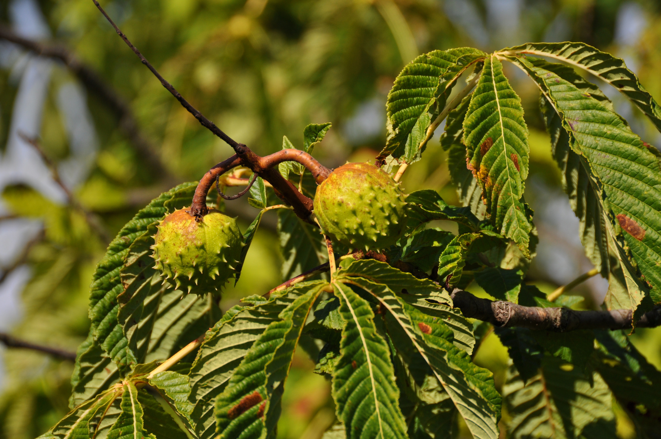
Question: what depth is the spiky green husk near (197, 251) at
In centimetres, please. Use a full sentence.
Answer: Relative to the camera, the spiky green husk near (197, 251) sits at a depth of 38.0 centimetres.

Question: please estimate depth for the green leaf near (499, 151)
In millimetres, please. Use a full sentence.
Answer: The green leaf near (499, 151) appears at a camera distance of 378 millimetres.

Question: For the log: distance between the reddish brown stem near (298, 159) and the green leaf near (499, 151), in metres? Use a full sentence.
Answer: The distance from the reddish brown stem near (298, 159) to the green leaf near (499, 151) is 0.112 metres.

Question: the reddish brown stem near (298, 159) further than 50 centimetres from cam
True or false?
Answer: false

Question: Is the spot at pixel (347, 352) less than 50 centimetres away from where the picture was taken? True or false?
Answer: true

